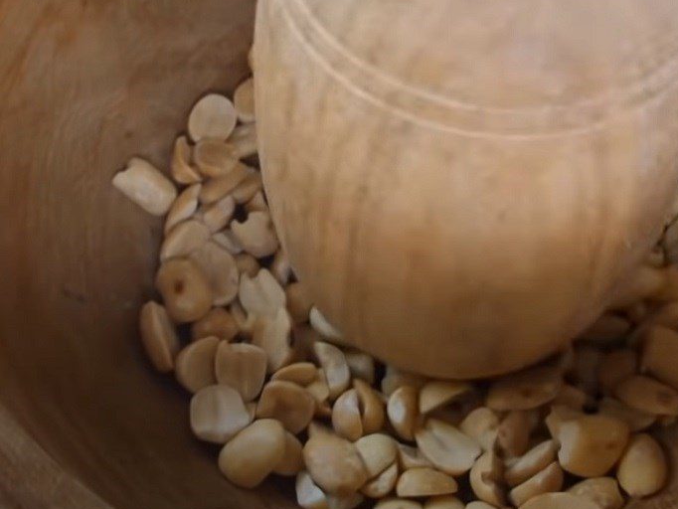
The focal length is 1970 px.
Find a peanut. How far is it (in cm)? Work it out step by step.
Pixel: (158, 336)
Edges: (149, 300), (167, 371)
Span in the image = sqrt((167 - 149)^2 + (371 - 300)^2) = 73 px
Physical span ≈ 1.2 cm
Depth = focal length * physical span / span in the image = 1970 * 1.2 / 73 = 32.4 cm
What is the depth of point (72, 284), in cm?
32.6
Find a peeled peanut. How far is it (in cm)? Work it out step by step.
Pixel: (525, 389)
Edges: (486, 401), (562, 377)
Span in the image = sqrt((562 - 486)^2 + (401 - 377)^2) = 80 px
Physical span ≈ 1.3 cm
Depth = focal length * physical span / span in the image = 1970 * 1.3 / 80 = 32.0 cm
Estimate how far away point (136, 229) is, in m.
0.345
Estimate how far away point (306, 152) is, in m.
0.272
